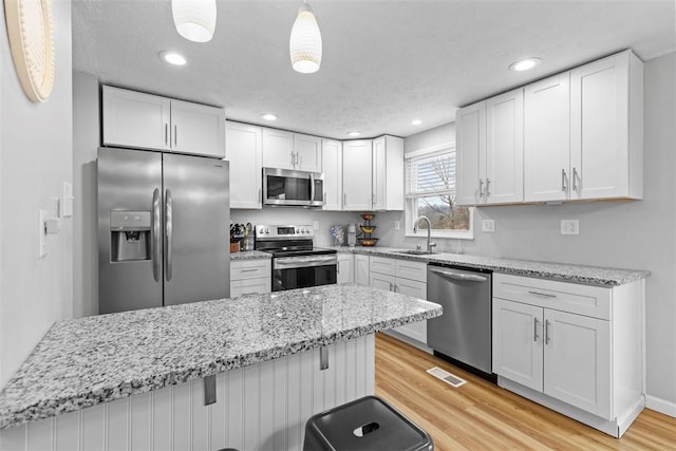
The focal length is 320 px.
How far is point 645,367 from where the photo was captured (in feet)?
7.18

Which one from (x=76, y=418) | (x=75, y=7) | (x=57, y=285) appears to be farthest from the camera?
(x=75, y=7)

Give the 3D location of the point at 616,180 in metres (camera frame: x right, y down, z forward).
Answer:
(1.78, -0.29, 2.08)

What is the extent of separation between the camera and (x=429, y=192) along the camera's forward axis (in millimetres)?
3848

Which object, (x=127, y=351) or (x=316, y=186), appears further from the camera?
(x=316, y=186)

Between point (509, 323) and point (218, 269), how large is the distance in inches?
92.7

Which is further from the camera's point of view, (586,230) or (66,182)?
(586,230)

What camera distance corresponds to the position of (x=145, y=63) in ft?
7.39

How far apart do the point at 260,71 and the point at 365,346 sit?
203 centimetres

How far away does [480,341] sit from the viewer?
101 inches

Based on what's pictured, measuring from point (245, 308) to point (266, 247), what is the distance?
2.72 meters

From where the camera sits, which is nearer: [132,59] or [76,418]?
[76,418]

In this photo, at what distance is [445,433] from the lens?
1.94 m

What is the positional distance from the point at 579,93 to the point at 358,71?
1542 mm

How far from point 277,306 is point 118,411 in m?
0.55

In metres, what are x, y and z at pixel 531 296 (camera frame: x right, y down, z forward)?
(1.34, 0.49, 2.25)

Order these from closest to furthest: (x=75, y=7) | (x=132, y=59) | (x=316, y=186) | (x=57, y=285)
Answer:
(x=57, y=285) < (x=75, y=7) < (x=132, y=59) < (x=316, y=186)

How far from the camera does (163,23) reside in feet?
5.91

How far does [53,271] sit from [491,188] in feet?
9.51

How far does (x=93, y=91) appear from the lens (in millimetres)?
2461

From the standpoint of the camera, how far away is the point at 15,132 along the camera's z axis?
698 mm

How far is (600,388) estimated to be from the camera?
1919 millimetres

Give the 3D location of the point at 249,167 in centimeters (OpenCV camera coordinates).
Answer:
(-96, -63, 352)
